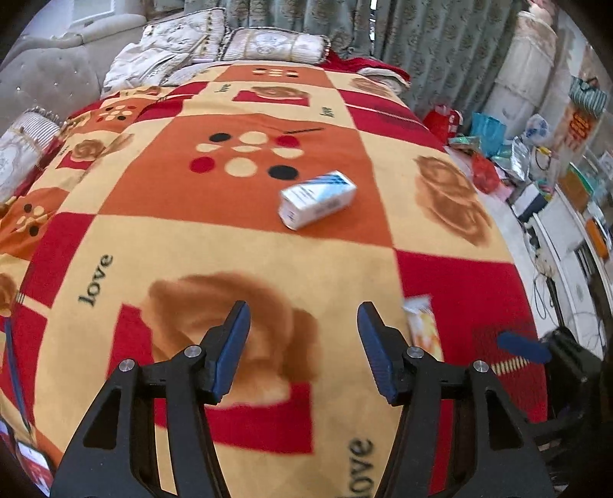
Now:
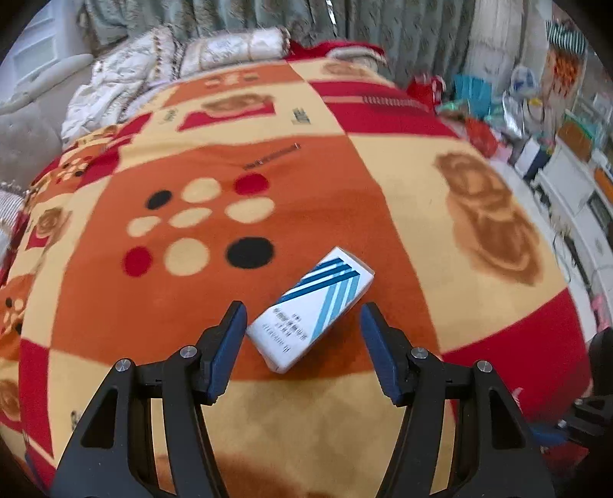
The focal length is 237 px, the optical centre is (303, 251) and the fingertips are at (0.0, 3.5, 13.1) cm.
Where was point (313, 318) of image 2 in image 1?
[320, 194]
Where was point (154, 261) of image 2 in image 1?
[216, 166]
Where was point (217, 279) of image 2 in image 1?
[262, 181]
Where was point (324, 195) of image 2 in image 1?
[335, 156]
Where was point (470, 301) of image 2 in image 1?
[420, 231]
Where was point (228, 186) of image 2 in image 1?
[272, 139]
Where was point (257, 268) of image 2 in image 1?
[287, 180]
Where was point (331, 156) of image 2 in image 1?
[344, 139]
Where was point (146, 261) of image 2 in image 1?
[209, 165]
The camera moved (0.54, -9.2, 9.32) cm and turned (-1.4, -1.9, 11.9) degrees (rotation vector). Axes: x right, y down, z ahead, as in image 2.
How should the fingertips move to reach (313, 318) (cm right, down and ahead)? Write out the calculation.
Match in image 1: (320, 194)
Lens distortion: small
Corrected for the turn = (320, 194) rotated by (1.4, 1.9, -11.9) degrees = (315, 185)
Disparity in y = 185 - 318 = -133 px
Pixels from centre = 185 - 251 = -66 px
Depth = (focal length * move down - pixels from centre * move ahead) / disparity = (237 * (-9.2) - (-66) * 9.32) / (-133) = (-2180.4 - (-615.12)) / (-133) = -1565.28 / (-133) = 11.8 cm
Right of the camera = (x - centre x) * depth / focal length = (313 - 303) * 11.8 / 237 = 0.5 cm
Down from the camera = (y - centre y) * depth / focal length = (318 - 251) * 11.8 / 237 = 3.3 cm
From the fingertips = (right, down, depth) - fingertips = (0.5, 3.3, 11.8) - (0.0, 3.5, 13.1) = (0.5, -0.2, -1.3) cm
Between the fingers? yes
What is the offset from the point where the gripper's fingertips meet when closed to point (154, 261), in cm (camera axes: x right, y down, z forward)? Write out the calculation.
Match in image 1: (216, 166)
Lens distortion: too large to triangulate
Depth by eye ~ 16.3 cm
Right of the camera ~ -12.0 cm
Down from the camera ~ 0.9 cm
From the fingertips = (right, down, depth) - fingertips = (-12.0, 0.9, 16.3) - (0.0, 3.5, 13.1) = (-12.0, -2.6, 3.2) cm
Between the fingers? no
